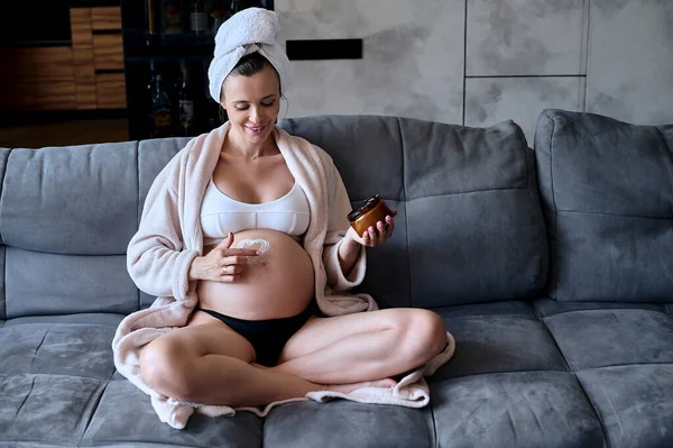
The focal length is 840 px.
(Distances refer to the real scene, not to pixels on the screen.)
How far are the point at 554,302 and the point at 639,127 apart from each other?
1.90 feet

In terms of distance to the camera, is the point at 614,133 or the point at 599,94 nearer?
the point at 614,133

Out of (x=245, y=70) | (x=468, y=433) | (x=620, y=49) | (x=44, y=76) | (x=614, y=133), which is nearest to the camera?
(x=468, y=433)

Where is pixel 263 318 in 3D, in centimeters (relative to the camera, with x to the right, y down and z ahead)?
(-17, 22, 196)

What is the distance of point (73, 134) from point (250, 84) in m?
3.90

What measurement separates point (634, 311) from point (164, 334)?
123 centimetres

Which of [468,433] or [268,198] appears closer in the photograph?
[468,433]

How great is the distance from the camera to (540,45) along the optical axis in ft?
11.1

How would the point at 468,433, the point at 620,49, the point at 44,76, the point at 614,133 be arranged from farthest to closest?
the point at 44,76 > the point at 620,49 > the point at 614,133 > the point at 468,433

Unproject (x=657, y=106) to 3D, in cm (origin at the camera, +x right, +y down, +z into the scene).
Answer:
(134, -49, 348)

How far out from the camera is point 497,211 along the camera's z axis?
229cm

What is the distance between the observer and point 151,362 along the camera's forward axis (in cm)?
172

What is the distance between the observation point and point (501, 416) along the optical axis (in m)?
1.73

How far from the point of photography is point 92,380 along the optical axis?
74.6 inches

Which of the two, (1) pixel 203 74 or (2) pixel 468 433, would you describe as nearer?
(2) pixel 468 433

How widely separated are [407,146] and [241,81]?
554 mm

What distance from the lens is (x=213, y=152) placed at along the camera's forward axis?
6.98 ft

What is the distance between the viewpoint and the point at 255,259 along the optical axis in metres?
1.98

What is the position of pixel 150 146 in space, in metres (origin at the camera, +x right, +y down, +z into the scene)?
(-0.51, -0.21, 2.29)

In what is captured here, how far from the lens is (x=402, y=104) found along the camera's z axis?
3.45 metres

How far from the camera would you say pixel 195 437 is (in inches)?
65.1

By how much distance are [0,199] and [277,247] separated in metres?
0.80

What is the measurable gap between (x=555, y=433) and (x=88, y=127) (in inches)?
190
